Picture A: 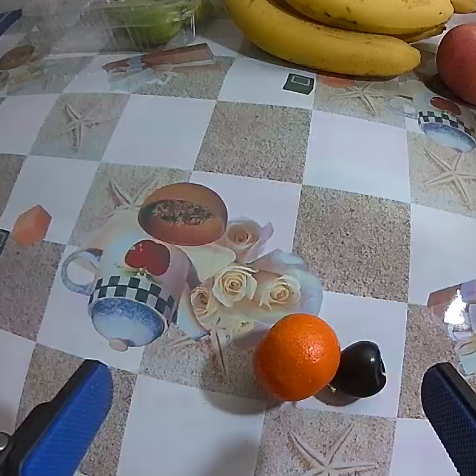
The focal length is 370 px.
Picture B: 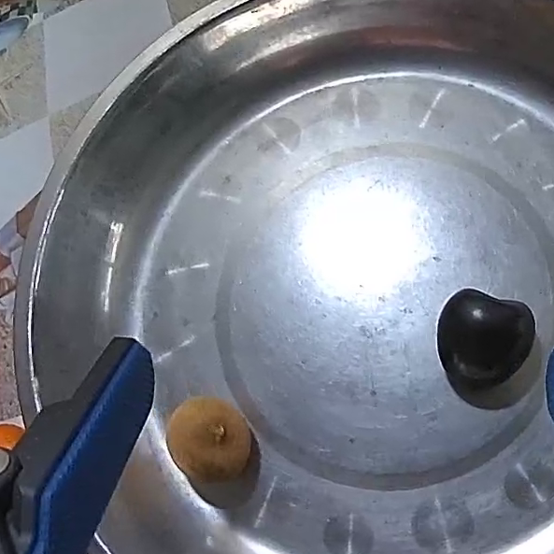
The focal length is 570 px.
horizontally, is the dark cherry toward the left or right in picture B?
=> right
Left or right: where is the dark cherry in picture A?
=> right
